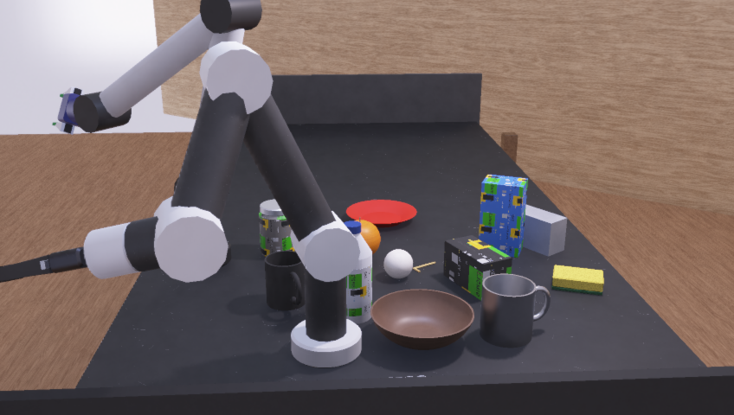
need distance the box at (503, 213) to the ball at (398, 264)

0.26 m

Estimate the camera's range to the ball at (398, 264).

1.35 m

Of the surface at (70, 350) and the box at (503, 213), which has the smaller depth?

the box at (503, 213)

hey which is further back, the plate at (382, 212) or the surface at (154, 295)

the plate at (382, 212)

Is the surface at (419, 341) nearer to the camera than the surface at (182, 262), or the other way round?

the surface at (182, 262)

